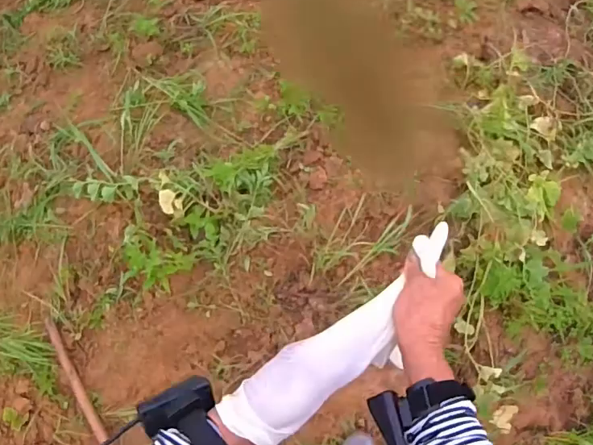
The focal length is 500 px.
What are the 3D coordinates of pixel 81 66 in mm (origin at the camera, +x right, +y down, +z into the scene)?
(-762, -561, 1596)

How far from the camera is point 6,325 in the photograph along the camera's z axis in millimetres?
1257

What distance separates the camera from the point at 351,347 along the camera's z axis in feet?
1.444

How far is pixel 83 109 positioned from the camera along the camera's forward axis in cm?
151.8

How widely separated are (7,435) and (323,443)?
87.9 cm

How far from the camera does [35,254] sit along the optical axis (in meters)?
1.308

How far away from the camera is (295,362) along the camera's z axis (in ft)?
1.318

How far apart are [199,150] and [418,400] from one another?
1.184 m

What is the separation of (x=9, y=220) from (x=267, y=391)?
1.274m

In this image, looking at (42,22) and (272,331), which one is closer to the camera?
(272,331)

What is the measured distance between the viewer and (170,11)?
5.417 ft

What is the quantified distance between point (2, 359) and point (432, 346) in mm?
1234

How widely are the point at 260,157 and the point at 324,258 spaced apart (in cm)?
34.9

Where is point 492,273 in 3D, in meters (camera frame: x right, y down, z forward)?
(0.505, 0.129, 1.209)

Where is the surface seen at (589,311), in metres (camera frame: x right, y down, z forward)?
(0.849, 0.249, 1.244)

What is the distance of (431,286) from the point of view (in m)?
0.483

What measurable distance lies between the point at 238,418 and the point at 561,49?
1953 millimetres

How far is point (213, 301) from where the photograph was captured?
1303mm

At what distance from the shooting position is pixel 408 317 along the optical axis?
1.552 feet
